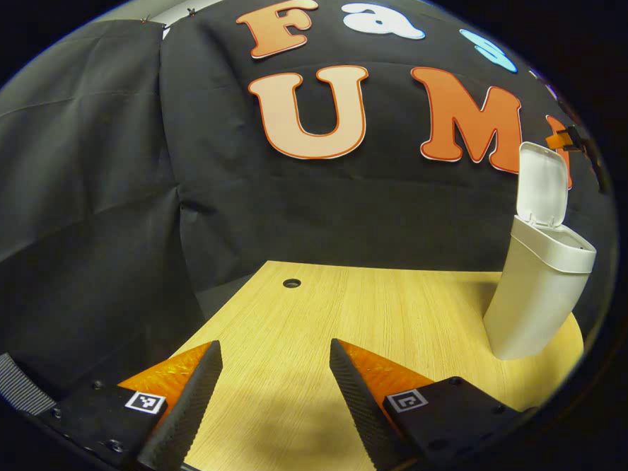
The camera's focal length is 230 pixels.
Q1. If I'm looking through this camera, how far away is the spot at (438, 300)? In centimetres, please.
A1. 43.8 centimetres

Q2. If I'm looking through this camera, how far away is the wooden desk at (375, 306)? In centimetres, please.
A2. 43.9 centimetres

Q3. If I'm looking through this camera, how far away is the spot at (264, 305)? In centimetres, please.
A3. 44.8 centimetres

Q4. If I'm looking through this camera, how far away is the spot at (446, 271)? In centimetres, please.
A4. 54.0 centimetres

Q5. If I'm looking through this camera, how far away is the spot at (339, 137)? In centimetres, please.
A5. 45.2 centimetres

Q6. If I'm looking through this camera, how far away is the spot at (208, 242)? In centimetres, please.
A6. 58.2 centimetres

